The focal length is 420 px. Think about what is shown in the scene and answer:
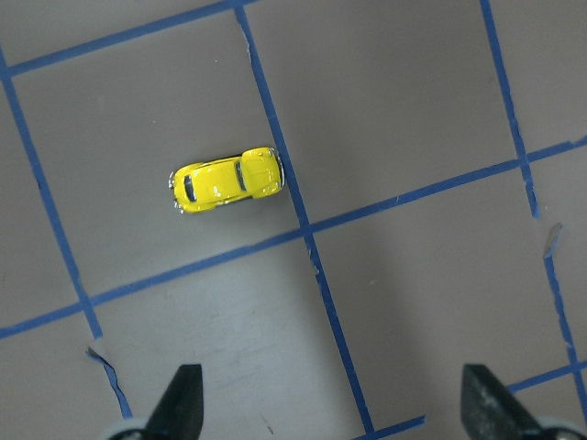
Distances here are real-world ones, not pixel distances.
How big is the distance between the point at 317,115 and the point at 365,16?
0.11 m

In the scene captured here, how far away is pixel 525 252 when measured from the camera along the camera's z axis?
460mm

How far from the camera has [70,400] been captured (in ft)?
1.47

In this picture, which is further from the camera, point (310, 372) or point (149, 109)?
point (310, 372)

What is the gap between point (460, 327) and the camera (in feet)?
1.52

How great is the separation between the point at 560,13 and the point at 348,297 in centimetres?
37.1

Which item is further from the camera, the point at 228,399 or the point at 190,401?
the point at 228,399

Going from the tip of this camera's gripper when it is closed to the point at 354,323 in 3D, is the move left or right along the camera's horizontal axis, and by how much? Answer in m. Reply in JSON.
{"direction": "right", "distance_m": 0.049}

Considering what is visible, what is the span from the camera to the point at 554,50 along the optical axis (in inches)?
17.40

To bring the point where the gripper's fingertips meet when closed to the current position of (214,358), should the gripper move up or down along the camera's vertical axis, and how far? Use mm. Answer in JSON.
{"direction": "down", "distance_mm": 90}

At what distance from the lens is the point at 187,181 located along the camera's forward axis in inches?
15.86

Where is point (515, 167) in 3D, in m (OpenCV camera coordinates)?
(0.231, -0.055, 0.451)

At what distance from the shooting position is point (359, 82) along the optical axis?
43.4cm

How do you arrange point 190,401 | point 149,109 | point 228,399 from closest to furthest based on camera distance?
point 190,401 → point 149,109 → point 228,399

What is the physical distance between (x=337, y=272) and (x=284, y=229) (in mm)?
72

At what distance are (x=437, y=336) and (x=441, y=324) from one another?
0.049ft

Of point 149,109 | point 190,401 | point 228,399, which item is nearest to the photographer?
point 190,401

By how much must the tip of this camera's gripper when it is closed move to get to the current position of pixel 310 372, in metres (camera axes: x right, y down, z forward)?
(0.002, 0.108, 0.299)

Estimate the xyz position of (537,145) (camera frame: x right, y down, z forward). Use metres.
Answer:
(0.255, -0.079, 0.450)

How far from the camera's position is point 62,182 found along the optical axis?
42.7 centimetres

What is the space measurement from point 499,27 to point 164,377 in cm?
50.6

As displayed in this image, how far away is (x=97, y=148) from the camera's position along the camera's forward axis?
426mm

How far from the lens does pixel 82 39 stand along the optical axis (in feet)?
1.36

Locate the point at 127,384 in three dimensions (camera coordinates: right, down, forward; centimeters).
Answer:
(-18.0, 17.5, 44.9)

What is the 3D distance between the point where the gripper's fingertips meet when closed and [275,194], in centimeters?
29.4

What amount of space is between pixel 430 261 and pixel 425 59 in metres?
0.21

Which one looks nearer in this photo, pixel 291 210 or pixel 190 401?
pixel 190 401
